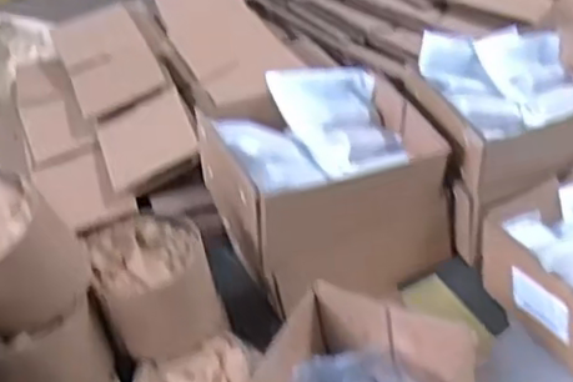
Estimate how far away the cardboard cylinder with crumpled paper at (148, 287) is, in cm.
67.2
